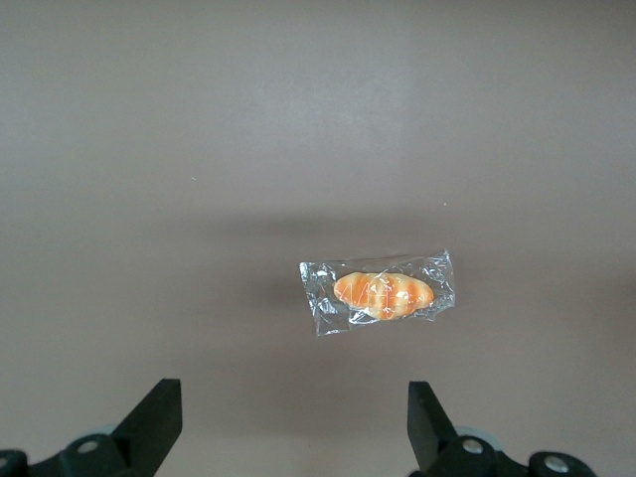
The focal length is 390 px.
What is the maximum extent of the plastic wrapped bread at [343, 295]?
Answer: 20.0 cm
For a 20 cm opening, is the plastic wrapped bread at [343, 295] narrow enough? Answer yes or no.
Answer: yes
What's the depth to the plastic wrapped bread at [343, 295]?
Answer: 51.4 cm
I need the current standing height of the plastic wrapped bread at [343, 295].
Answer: 3.9 cm
